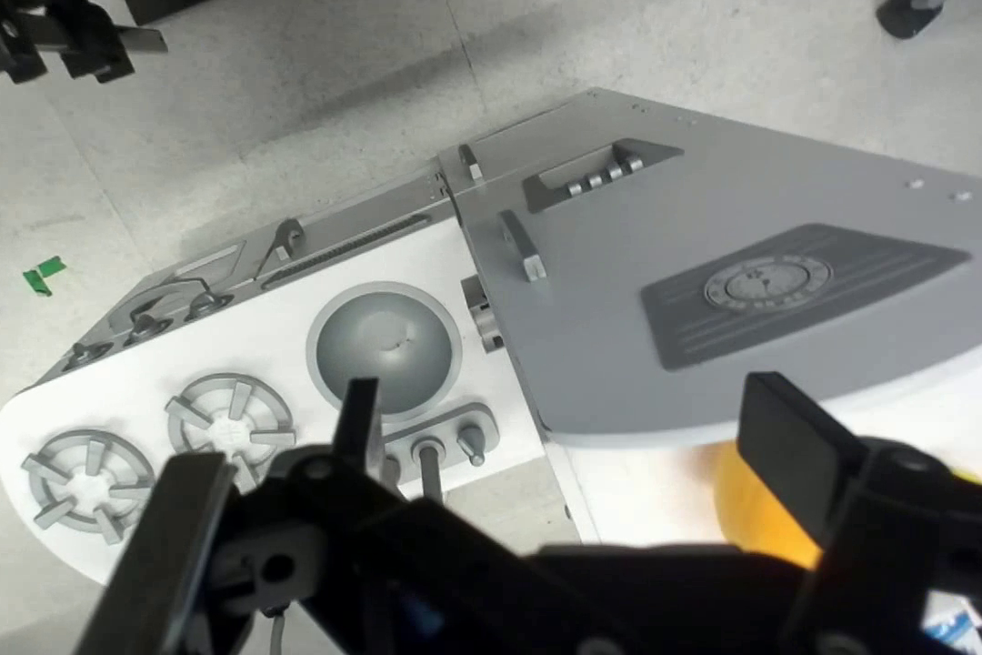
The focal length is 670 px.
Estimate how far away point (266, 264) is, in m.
0.80
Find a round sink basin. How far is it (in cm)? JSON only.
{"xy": [385, 335], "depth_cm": 73.6}
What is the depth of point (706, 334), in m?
0.32
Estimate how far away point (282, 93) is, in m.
1.03
